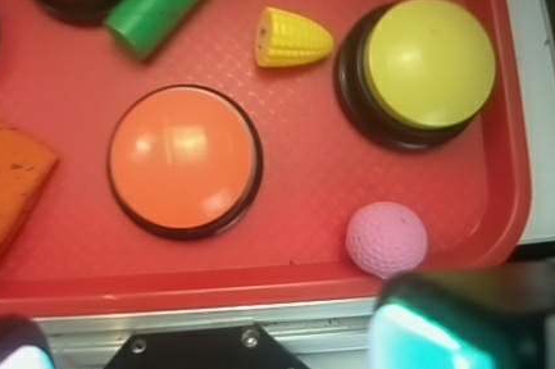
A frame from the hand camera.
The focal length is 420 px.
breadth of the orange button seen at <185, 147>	78 millimeters.
